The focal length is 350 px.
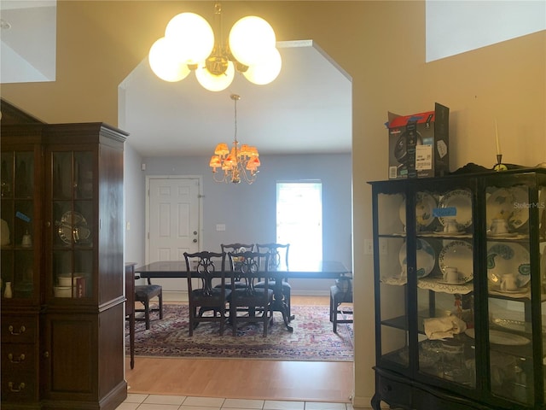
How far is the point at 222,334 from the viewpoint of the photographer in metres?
3.99

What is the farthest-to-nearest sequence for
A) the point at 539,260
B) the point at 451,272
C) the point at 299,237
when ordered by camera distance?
the point at 299,237 → the point at 451,272 → the point at 539,260

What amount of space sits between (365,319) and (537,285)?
1.12 meters

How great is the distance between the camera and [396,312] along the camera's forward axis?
246 centimetres

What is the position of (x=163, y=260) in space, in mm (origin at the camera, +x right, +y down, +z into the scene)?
(-1951, 979, 6289)

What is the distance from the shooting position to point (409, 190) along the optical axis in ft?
7.20

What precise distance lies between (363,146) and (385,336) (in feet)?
4.42

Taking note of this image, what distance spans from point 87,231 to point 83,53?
1401mm

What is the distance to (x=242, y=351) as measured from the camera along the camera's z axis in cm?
354

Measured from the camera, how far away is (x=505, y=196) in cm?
195

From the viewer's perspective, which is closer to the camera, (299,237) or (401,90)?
(401,90)

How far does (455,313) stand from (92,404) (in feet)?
7.88

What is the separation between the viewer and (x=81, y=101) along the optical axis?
8.97ft

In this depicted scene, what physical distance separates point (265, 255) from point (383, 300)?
5.52ft

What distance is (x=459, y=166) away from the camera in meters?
2.31

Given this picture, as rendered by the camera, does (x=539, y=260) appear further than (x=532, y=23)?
No

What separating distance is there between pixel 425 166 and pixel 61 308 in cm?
252

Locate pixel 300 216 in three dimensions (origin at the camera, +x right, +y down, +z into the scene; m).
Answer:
(0.48, 0.20, 6.11)

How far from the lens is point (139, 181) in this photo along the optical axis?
243 inches

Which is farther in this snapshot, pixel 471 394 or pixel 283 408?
pixel 283 408

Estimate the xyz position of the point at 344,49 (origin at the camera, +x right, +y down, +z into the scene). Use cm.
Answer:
(52, -114, 260)

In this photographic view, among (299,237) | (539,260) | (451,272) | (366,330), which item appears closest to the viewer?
(539,260)

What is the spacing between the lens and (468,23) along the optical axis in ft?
8.94
